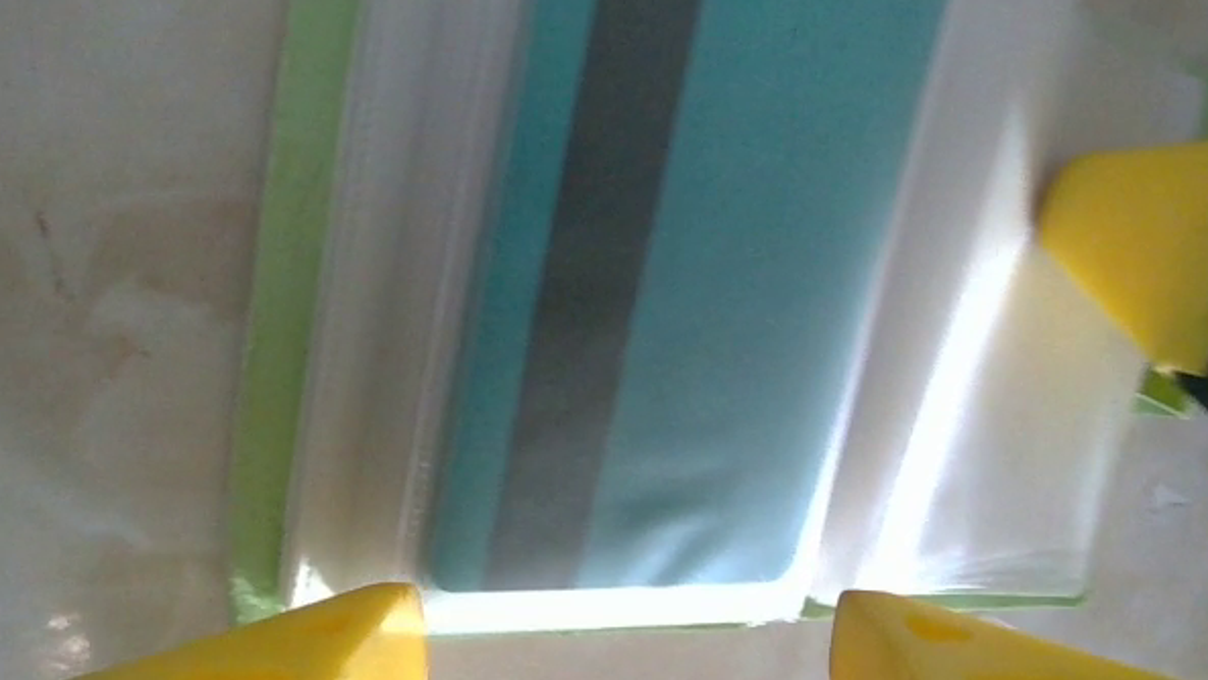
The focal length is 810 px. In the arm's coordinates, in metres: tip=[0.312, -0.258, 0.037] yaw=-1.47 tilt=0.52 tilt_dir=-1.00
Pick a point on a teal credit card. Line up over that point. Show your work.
Teal credit card: at (709, 135)
Going straight down, the gripper lands at: (583, 577)
Gap right in the picture ≈ 0.017 m
Gap up in the picture ≈ 0.056 m
Picture right, in the arm's axes = (cos(yaw), sin(yaw)) = (cos(-1.47), sin(-1.47)) = (0.101, -0.995)
Picture up, in the arm's axes = (-sin(yaw), cos(yaw)) = (0.995, 0.101)
Move = gap right · picture right + gap up · picture up = 0.017 · (0.101, -0.995) + 0.056 · (0.995, 0.101) = (0.057, -0.011) m
Goal = tip + move = (0.312, -0.258) + (0.057, -0.011) = (0.369, -0.269) m
Length of the move = √(0.057² + (-0.011)²) = 0.058 m
Lined up before moving (within 0.02 m)? 0.058 ≥ 0.02, so no
